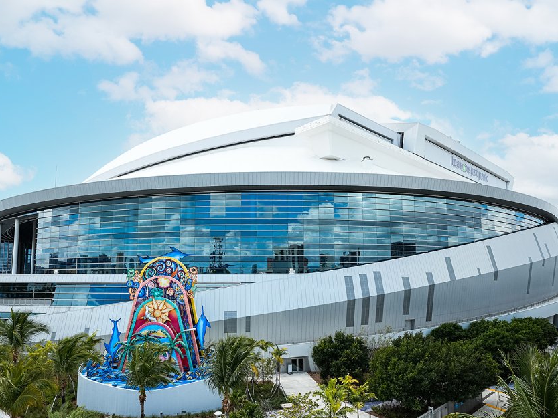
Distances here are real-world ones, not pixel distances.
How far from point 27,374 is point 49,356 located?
7960 millimetres

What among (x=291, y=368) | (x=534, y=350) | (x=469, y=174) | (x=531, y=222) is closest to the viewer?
(x=534, y=350)

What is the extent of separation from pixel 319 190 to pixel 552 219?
1350 inches

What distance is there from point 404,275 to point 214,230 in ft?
52.4

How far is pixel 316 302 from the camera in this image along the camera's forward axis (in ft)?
114

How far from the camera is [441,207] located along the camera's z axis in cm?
4512

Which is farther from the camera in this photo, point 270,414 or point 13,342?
point 13,342

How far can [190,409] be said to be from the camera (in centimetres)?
2305

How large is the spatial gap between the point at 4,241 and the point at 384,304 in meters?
63.3

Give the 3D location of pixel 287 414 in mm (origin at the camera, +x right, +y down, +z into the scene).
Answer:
(328, 7825, 18131)

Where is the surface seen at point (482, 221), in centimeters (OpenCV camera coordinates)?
(2026, 120, 4784)

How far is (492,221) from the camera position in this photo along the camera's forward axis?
4886 cm

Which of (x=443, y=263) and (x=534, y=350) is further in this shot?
(x=443, y=263)

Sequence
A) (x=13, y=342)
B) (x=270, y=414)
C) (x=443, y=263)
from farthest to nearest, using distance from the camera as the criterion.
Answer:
(x=443, y=263), (x=13, y=342), (x=270, y=414)

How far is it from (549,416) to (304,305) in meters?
25.0

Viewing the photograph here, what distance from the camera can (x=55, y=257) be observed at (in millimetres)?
43106

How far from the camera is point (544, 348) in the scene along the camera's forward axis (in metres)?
34.4

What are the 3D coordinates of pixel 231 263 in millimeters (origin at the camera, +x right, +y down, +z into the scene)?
(-3970, 4523, 39794)

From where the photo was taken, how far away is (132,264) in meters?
40.6

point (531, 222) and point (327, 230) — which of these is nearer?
point (327, 230)

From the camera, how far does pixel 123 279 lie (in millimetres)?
39362

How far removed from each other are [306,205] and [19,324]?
76.2 ft

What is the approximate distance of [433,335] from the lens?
34590mm
